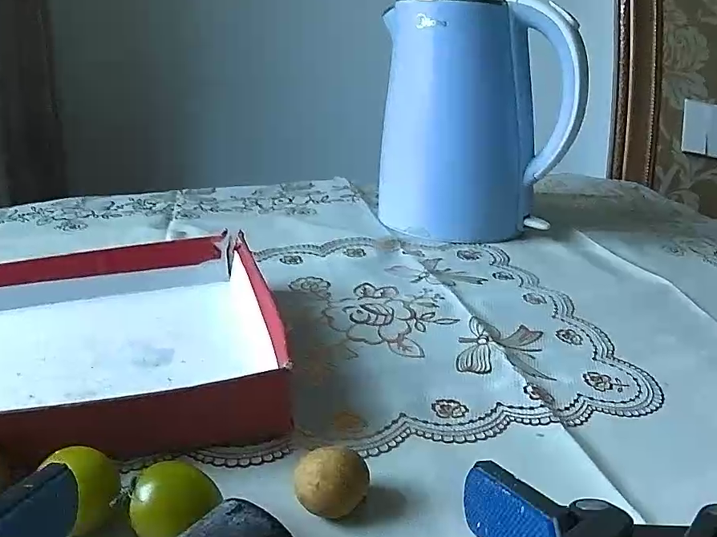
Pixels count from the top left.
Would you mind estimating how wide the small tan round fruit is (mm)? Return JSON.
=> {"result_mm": 29}
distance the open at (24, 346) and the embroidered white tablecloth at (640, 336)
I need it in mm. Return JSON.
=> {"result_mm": 396}
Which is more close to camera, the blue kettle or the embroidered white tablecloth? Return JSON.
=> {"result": "embroidered white tablecloth"}
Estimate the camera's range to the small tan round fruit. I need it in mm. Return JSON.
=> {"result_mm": 217}
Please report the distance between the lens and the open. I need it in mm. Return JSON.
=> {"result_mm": 348}
